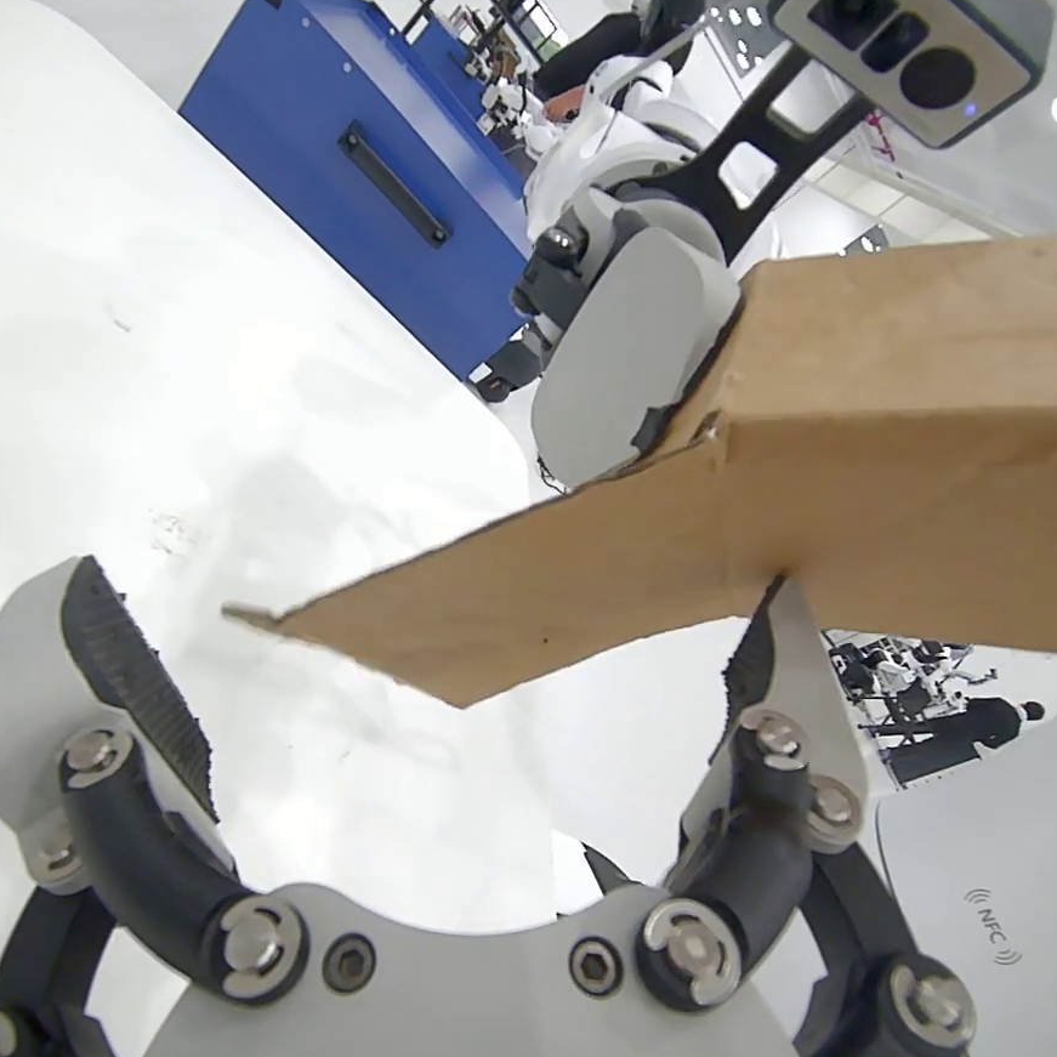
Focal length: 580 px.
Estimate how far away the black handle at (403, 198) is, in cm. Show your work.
Real span ≈ 13.9 cm
Edge pixels: (344, 130), (442, 244)
Apparent span = √((442 - 344)² + (244 - 130)²) = 150 px
Distance = focal length × real span / apparent span = 580 × 13.9 / 150 = 53.7 cm
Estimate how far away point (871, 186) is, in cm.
543.4
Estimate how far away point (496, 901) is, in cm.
30.4
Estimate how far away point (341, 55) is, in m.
0.520
